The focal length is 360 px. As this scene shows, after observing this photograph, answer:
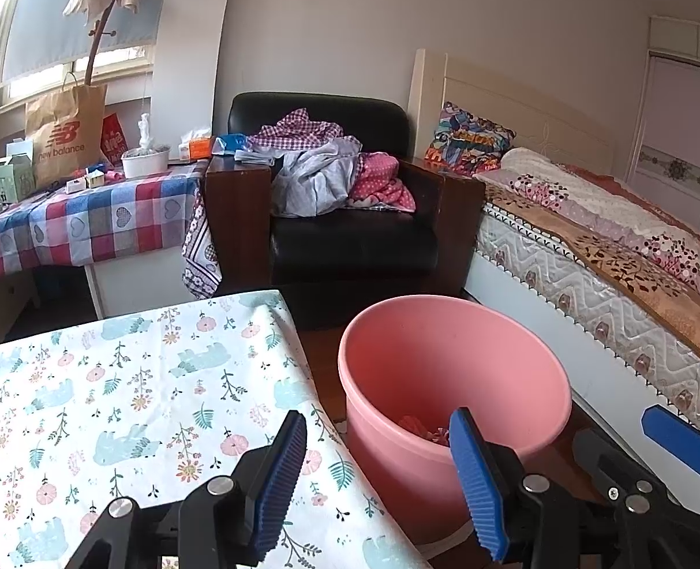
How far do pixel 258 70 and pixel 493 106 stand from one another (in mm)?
1191

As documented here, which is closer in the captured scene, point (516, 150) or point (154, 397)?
point (154, 397)

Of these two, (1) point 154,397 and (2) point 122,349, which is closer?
(1) point 154,397

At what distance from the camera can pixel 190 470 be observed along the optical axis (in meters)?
0.224

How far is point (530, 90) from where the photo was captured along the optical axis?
167.4 cm

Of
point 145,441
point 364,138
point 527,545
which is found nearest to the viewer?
point 527,545

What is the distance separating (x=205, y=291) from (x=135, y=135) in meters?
1.000

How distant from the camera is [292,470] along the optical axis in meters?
0.094

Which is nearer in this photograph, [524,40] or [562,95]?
[524,40]

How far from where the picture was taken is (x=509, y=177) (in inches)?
52.76

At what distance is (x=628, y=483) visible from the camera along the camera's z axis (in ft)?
0.275

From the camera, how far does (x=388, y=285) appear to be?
1.206m

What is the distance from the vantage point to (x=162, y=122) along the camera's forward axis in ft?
4.059

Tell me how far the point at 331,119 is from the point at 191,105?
605mm

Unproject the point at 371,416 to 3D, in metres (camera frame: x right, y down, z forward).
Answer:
(0.015, 0.094, 0.243)

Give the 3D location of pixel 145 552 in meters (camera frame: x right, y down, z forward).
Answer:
(-0.049, 0.057, 0.053)

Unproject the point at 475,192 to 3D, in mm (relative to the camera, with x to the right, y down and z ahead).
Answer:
(431, -331, 1164)

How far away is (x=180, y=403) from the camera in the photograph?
282mm

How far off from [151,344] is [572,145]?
2.533m

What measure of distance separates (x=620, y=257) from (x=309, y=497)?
1.019 meters

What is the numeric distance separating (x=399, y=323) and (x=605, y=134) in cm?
274.4

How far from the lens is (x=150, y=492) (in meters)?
0.199

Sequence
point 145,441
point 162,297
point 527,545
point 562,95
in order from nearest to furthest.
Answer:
1. point 527,545
2. point 145,441
3. point 162,297
4. point 562,95
